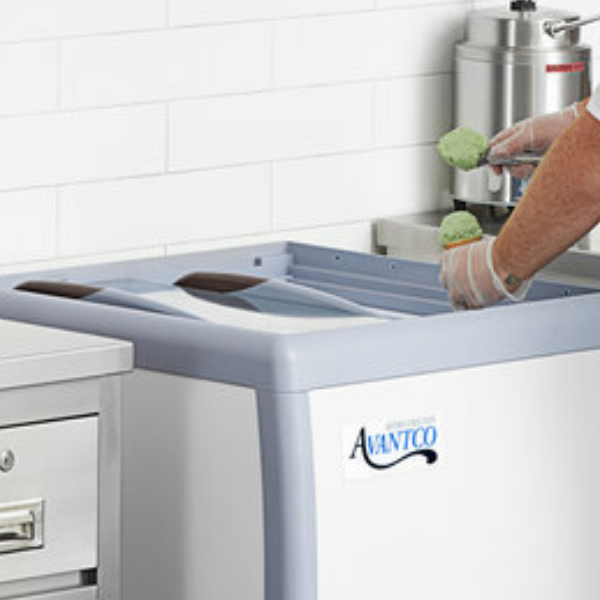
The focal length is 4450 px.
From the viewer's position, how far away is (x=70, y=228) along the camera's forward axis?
249 inches

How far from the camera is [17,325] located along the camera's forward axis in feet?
17.8

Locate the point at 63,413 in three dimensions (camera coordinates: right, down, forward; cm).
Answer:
(-27, 13, 519)

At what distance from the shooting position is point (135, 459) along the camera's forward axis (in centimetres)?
561

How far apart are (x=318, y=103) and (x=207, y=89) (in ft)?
0.85

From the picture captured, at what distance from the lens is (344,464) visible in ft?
17.7

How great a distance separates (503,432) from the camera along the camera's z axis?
5.66 metres

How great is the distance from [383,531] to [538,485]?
1.05 ft

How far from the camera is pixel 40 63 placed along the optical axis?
6220 mm

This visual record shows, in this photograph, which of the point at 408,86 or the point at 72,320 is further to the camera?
the point at 408,86

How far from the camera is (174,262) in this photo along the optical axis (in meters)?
6.34

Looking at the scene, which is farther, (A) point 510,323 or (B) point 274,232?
(B) point 274,232

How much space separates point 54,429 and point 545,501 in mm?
834

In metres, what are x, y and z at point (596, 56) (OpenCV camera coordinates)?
(0.48, -0.39, 7.22)

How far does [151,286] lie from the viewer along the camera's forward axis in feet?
20.5

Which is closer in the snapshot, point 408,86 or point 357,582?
point 357,582

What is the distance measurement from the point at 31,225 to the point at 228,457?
94 centimetres

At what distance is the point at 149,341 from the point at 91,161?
863 mm

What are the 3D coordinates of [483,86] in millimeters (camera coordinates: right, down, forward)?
(278, -324, 6769)

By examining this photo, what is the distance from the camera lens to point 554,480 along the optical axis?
5752 millimetres

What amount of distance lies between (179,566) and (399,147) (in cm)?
148
